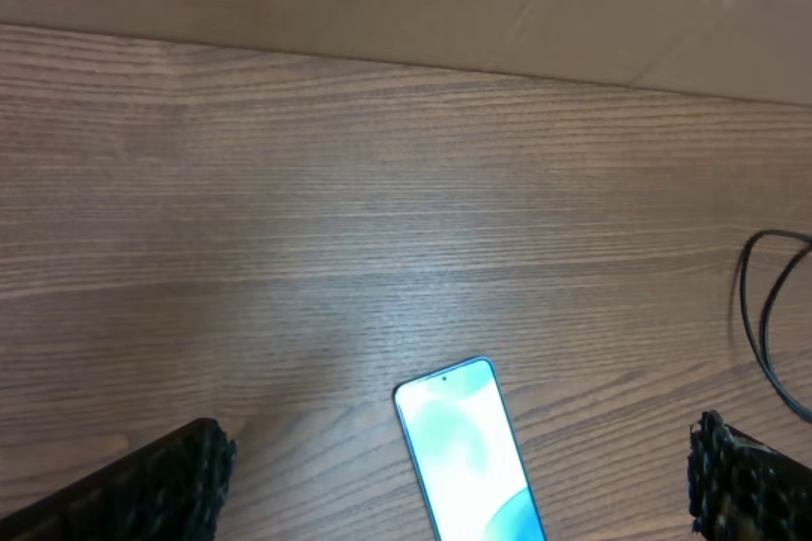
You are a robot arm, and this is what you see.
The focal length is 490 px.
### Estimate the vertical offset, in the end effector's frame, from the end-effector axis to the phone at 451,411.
Down: 16.9 centimetres

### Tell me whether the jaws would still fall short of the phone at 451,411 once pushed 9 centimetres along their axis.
Yes

